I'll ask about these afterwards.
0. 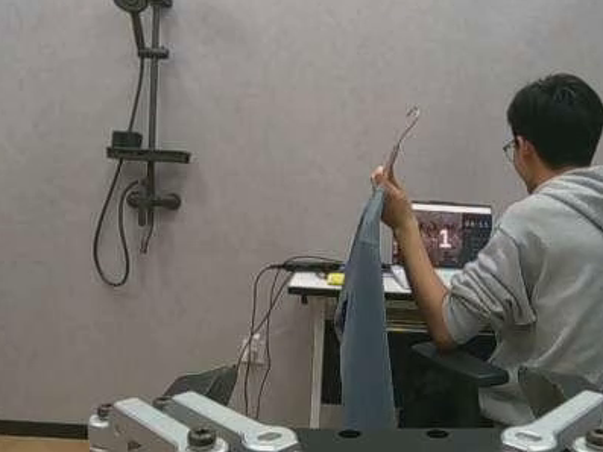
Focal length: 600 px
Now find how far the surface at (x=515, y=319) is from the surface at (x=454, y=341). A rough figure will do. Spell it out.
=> Thirteen centimetres.
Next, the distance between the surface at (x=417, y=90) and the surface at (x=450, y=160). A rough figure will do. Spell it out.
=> Twenty-eight centimetres.
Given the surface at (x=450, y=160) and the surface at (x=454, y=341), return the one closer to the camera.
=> The surface at (x=454, y=341).
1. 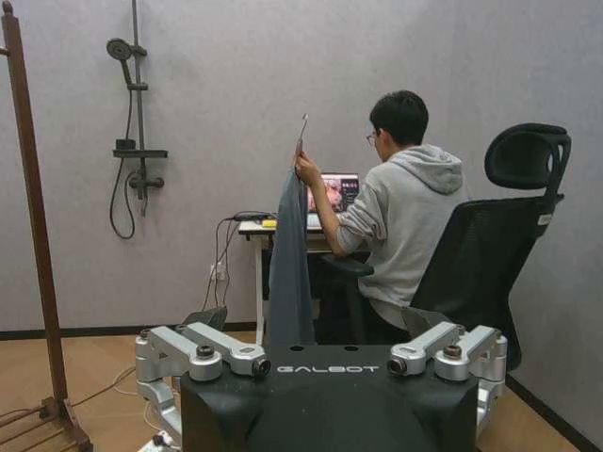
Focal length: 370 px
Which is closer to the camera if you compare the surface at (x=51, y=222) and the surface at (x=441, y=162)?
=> The surface at (x=441, y=162).
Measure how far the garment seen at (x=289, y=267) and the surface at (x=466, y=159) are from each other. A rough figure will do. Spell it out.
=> One hundred forty centimetres.
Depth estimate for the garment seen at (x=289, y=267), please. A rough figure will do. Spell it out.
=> One hundred sixteen centimetres.
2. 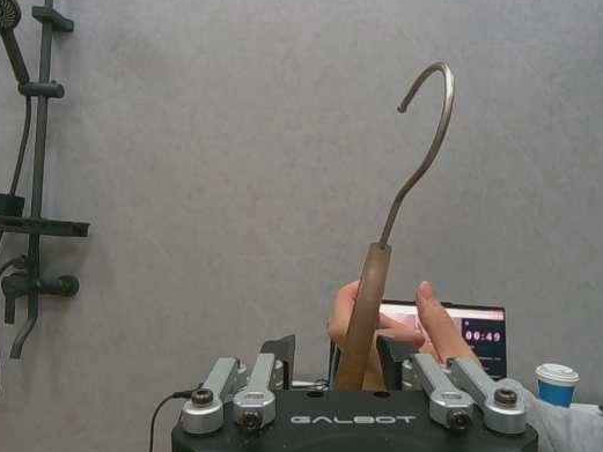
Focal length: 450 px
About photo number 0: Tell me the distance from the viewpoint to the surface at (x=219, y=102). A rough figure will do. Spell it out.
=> Two hundred twenty-two centimetres.
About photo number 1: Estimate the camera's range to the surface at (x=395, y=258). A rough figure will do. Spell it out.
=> One hundred eighteen centimetres.
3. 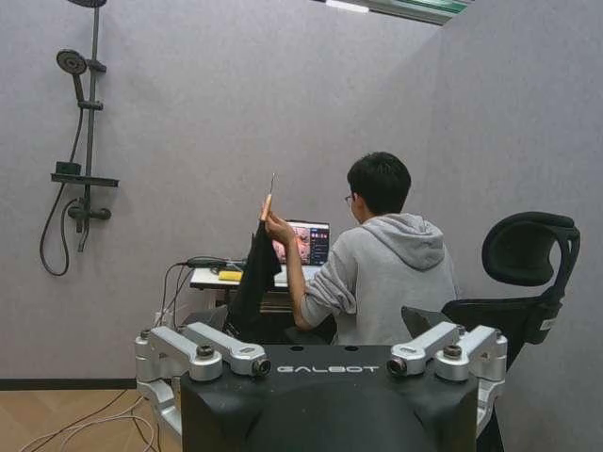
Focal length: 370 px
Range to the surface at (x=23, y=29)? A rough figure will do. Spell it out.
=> One hundred seventy-four centimetres.
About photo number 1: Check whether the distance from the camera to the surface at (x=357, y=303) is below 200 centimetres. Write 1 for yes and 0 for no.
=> 1
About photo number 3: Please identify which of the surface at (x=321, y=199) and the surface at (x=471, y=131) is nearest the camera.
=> The surface at (x=471, y=131).
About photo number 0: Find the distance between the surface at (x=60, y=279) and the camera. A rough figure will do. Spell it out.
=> Two hundred thirty-two centimetres.
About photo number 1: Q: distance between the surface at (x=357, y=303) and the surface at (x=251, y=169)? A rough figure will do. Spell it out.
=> One hundred twenty-four centimetres.
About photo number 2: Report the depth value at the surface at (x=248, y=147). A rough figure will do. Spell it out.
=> One hundred twenty-five centimetres.
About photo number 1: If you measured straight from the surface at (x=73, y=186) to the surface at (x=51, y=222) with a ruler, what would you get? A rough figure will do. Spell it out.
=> Twenty-five centimetres.
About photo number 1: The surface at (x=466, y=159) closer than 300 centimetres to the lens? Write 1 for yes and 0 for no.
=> 1
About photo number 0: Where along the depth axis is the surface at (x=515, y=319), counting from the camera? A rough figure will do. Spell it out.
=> One hundred ten centimetres.
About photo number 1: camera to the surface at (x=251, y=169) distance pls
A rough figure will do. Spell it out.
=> Two hundred nineteen centimetres.
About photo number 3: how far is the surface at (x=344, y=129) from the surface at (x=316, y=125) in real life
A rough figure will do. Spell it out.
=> Sixteen centimetres.
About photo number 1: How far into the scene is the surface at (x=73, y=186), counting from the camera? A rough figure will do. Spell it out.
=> Two hundred eleven centimetres.
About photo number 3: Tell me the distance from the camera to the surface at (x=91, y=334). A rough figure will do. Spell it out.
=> One hundred ninety-three centimetres.
